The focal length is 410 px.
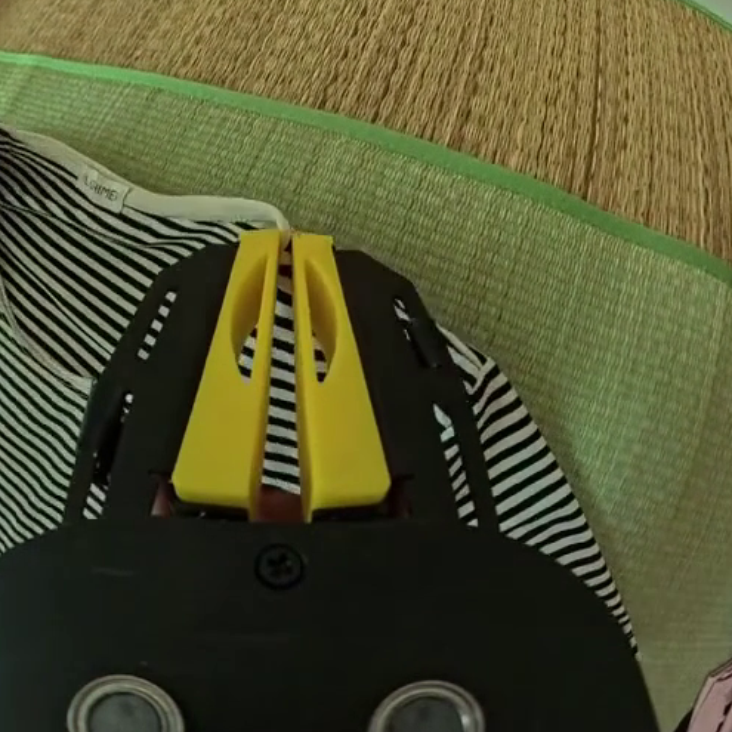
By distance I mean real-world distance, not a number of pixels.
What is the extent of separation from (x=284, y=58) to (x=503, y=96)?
7.19 inches

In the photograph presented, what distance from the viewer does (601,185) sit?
265mm

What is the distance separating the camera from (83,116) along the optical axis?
27.0 centimetres

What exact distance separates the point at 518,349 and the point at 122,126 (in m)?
0.360

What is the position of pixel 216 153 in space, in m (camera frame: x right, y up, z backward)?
(-0.112, 0.159, -0.268)

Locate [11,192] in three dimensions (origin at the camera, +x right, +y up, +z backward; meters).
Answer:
(-0.314, 0.135, -0.251)

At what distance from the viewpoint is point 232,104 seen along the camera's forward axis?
267mm

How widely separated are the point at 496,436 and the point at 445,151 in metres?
0.192

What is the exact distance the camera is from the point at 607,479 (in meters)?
0.260

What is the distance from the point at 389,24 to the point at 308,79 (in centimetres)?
8.9

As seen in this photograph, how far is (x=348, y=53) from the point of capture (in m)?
0.265

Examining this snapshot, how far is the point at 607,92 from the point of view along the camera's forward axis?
0.860ft

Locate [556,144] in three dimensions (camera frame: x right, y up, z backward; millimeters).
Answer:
(150, 152, -264)

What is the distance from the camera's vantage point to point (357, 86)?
0.873ft

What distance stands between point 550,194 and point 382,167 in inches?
4.81

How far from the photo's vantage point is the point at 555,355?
26.5 centimetres

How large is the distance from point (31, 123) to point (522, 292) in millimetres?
478

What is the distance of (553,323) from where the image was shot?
0.265 meters
